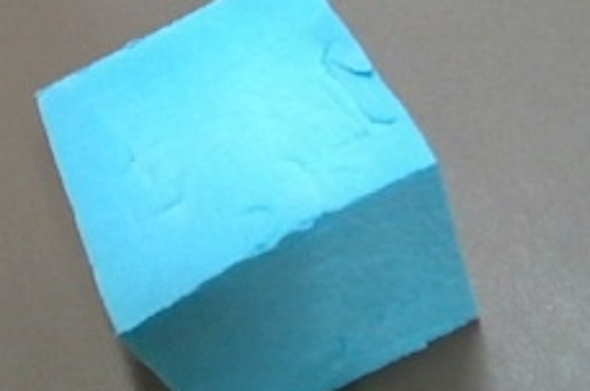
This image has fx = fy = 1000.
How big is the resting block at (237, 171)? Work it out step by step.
Actual span ≈ 8.1 cm
Opposite edges: (163, 30), (348, 383)
Span in the image = sqrt((348 - 163)^2 + (383 - 30)^2) = 399 px
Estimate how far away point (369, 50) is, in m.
0.263
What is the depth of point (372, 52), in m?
0.262
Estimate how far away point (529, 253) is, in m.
0.214
